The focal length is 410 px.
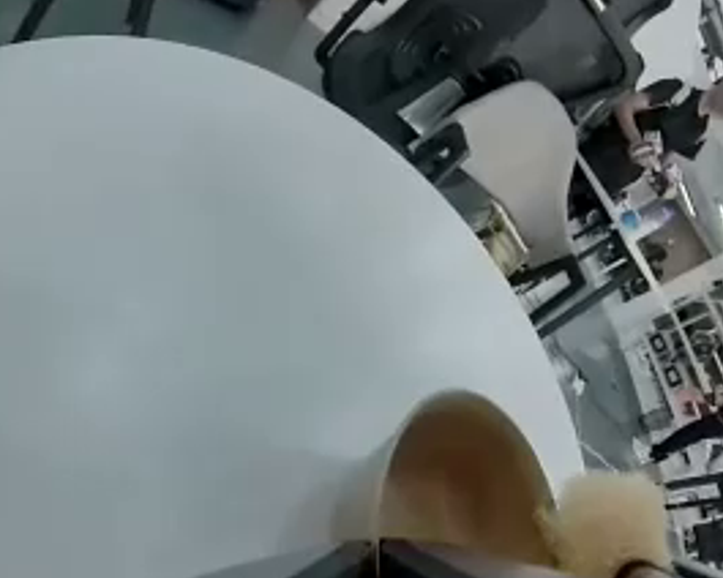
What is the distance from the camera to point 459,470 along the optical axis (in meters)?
0.15

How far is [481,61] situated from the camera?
36.35 inches

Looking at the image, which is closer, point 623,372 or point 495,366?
point 495,366

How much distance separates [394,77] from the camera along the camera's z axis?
98.5 cm

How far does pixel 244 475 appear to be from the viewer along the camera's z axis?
0.457 feet

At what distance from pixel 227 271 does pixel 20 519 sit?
0.402 ft

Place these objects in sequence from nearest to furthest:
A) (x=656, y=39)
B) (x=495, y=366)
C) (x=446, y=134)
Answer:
(x=495, y=366), (x=446, y=134), (x=656, y=39)

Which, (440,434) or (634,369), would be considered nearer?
(440,434)

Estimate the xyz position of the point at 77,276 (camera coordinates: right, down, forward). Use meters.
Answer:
(-0.101, -0.006, 0.131)

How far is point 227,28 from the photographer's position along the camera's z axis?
164.4cm

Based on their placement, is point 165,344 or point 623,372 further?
point 623,372

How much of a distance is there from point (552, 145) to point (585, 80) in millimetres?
181

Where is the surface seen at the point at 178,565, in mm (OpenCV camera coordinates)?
(-59, 87, 108)

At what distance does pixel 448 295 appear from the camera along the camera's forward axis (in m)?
0.30

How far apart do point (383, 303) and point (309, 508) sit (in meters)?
0.12

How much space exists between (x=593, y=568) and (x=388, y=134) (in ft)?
3.39

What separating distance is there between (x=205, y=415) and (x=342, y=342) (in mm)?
82

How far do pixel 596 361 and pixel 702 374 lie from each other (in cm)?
155.3

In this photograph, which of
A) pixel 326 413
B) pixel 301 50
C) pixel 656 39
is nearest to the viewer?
pixel 326 413

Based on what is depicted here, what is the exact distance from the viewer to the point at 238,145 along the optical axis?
8.59 inches

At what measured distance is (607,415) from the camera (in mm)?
2733

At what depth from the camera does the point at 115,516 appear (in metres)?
0.10

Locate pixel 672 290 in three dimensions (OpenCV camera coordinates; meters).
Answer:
(3.376, -0.051, 3.879)
